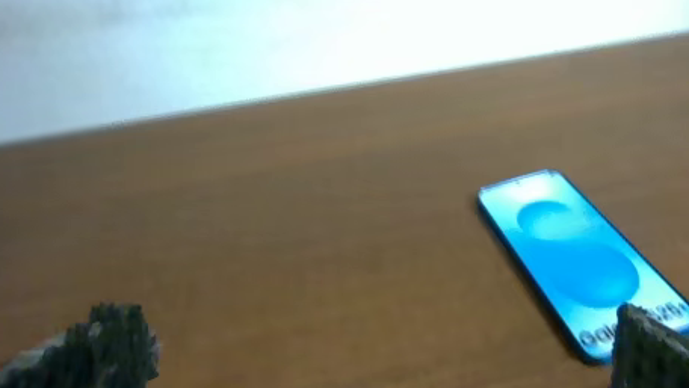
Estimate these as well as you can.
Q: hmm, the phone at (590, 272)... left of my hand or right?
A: Right.
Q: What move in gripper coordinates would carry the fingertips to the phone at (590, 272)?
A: 0.128 m right, then 0.129 m down, then 0.179 m forward.
